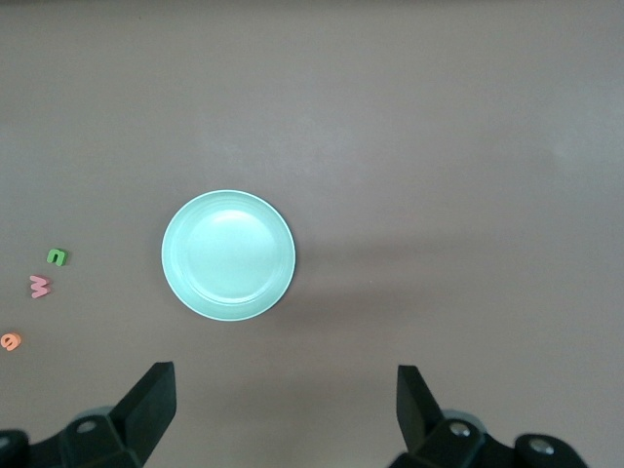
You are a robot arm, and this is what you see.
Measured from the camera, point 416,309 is 0.596m away.
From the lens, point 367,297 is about 0.594m away.
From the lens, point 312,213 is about 0.581m away.
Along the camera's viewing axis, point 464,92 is 0.565m out.
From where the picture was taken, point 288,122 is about 0.567m away.
